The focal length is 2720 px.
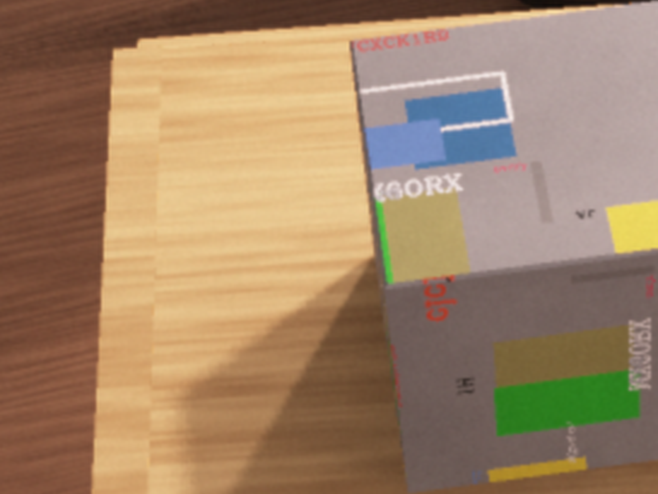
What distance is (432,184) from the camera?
566mm

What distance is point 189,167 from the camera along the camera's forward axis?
0.675 m

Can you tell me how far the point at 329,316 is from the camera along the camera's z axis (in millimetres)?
641

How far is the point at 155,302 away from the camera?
0.649 meters
